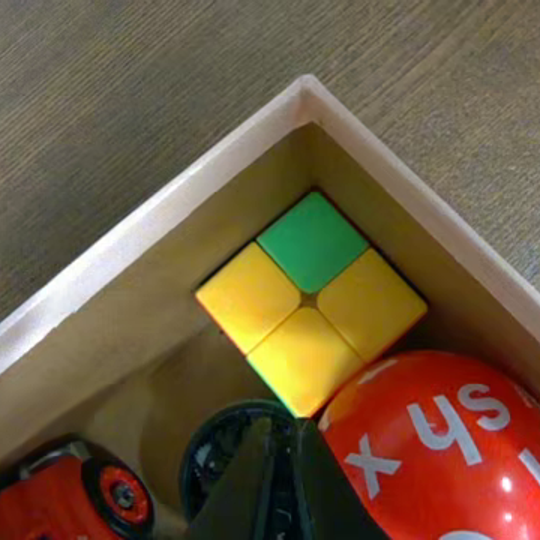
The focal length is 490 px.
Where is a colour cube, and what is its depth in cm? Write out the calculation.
Pixel: (308, 299)
Edges: (248, 358), (371, 248)
Size in the image = sqrt((371 - 248)^2 + (358 - 248)^2) = 165 px
True size: about 4.8 cm
Distance from the camera = focal length * true size / size in the image = 490 * 4.8 / 165 = 14.3 cm
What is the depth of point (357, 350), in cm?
13.9
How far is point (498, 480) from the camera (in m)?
0.095
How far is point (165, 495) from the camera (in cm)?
18.3
